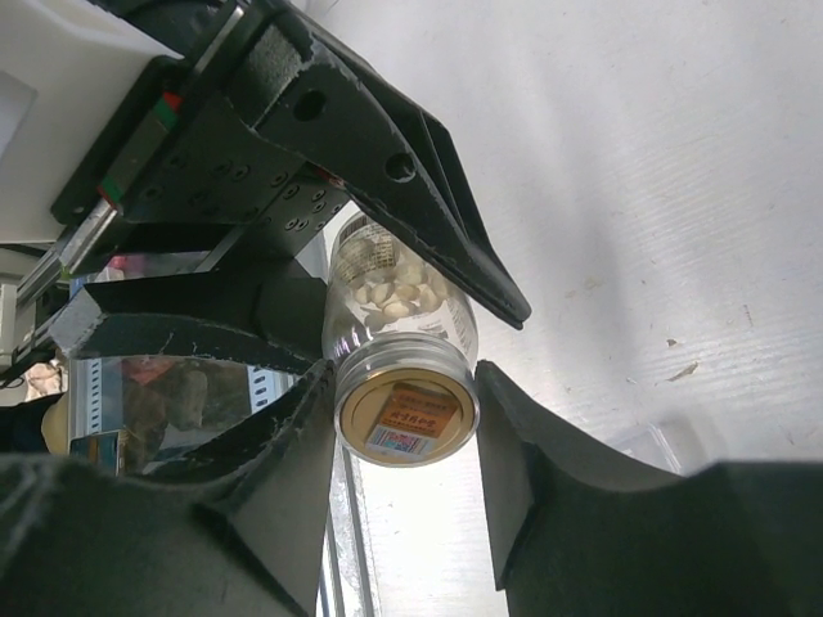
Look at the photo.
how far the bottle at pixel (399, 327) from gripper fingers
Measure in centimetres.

Approx. 1.7 centimetres.

